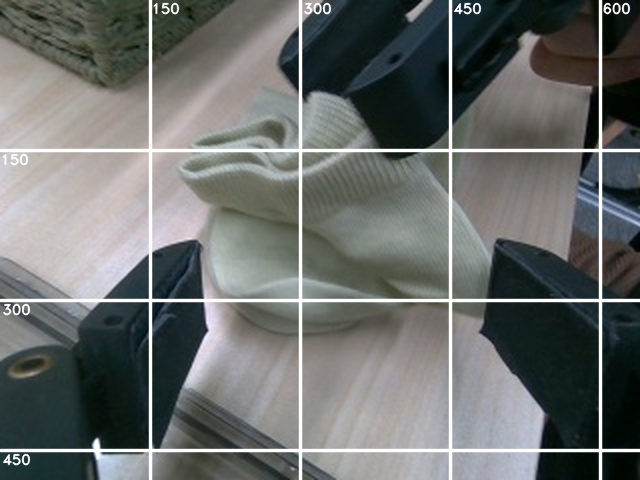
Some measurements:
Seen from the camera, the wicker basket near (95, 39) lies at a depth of 159 mm.
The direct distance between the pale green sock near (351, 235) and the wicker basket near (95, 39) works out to 125 mm.
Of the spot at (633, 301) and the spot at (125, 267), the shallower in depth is the spot at (125, 267).
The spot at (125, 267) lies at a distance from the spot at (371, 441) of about 94 mm.
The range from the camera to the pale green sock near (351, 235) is 120 mm.
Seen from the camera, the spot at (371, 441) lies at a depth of 128 mm.
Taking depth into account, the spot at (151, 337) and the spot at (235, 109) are 141 mm apart.
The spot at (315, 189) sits 114 mm from the camera.
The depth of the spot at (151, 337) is 69 mm.
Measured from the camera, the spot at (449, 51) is 92 mm away.
